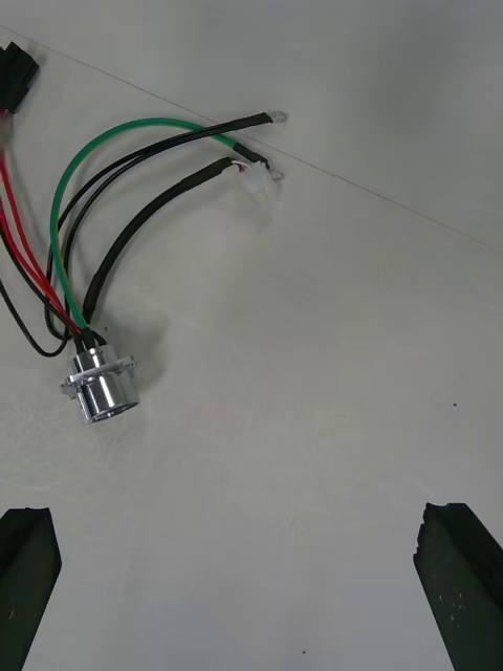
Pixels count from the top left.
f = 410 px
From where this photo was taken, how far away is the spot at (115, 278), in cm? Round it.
approximately 20 centimetres

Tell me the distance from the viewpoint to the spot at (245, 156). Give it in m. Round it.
approximately 0.19 metres

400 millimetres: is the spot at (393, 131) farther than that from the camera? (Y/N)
N

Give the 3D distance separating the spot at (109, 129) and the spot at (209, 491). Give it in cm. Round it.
approximately 18 centimetres

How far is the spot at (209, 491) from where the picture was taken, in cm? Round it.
approximately 22 centimetres

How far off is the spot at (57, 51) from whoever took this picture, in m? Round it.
approximately 0.18 metres

